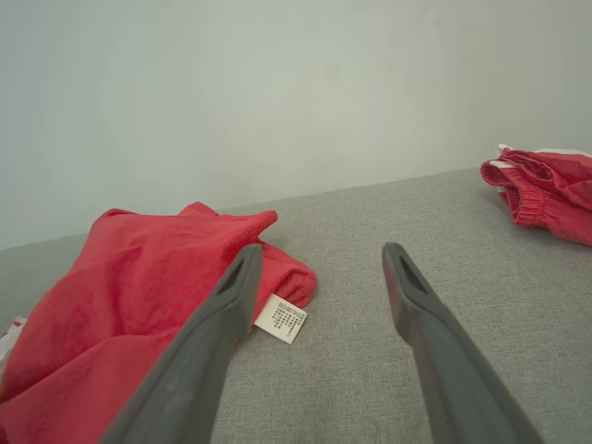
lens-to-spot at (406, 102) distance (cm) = 57.0
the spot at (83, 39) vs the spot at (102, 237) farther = spot at (83, 39)
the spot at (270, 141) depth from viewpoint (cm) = 62.6
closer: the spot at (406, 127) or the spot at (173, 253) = spot at (173, 253)
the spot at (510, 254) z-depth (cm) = 24.2
